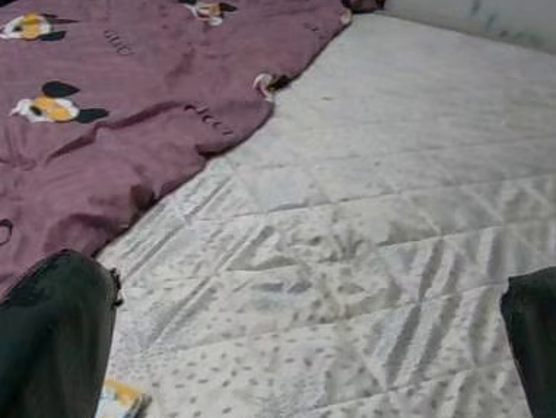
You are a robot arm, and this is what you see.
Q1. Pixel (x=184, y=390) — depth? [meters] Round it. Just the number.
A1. 0.49

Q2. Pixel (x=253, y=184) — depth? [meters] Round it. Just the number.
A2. 0.76

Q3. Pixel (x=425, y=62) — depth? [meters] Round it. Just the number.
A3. 1.15

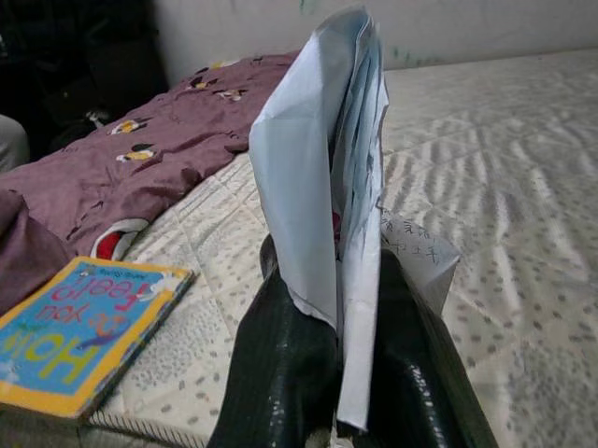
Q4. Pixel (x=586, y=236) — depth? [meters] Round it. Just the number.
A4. 0.38

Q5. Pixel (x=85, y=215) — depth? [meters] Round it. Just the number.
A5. 0.57

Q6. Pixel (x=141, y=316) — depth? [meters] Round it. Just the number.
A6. 0.38

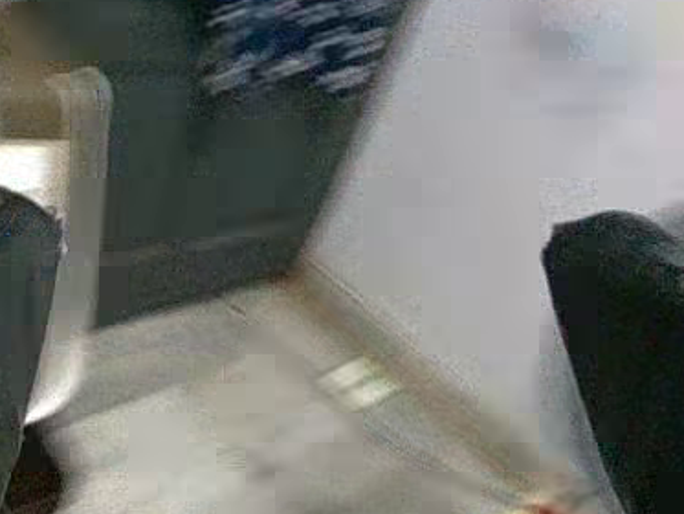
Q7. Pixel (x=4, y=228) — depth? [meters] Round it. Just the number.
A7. 0.08

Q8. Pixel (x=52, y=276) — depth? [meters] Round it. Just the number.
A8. 0.10

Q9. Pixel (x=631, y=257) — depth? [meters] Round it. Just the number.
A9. 0.09

